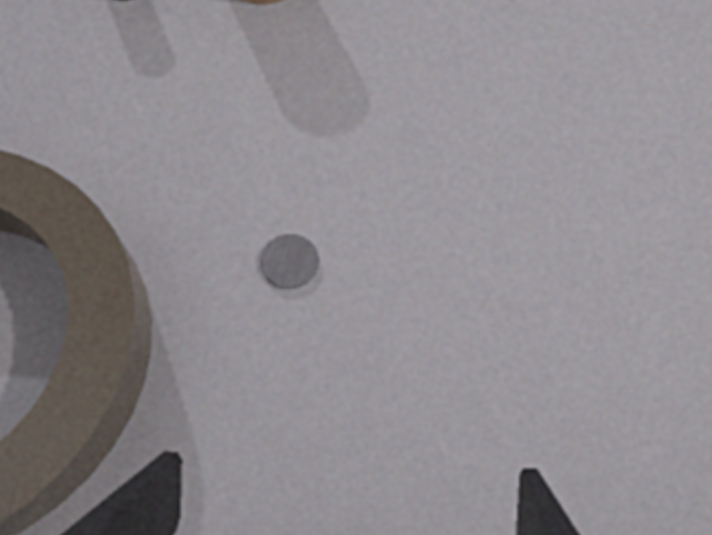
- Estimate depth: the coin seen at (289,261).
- roughly 8.2 inches
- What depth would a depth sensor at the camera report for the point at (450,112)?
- roughly 9.3 inches
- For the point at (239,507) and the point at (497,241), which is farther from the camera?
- the point at (497,241)
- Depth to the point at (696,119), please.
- roughly 9.7 inches
